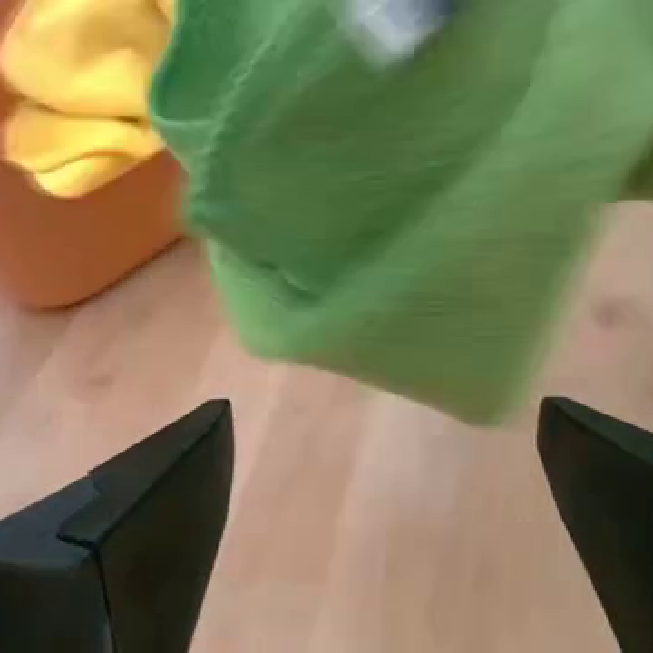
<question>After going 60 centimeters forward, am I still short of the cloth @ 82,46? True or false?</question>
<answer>False.</answer>
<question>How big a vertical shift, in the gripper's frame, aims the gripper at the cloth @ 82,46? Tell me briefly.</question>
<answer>Jog 10.1 centimeters up.</answer>
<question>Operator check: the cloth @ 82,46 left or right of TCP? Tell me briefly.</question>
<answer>Left.</answer>
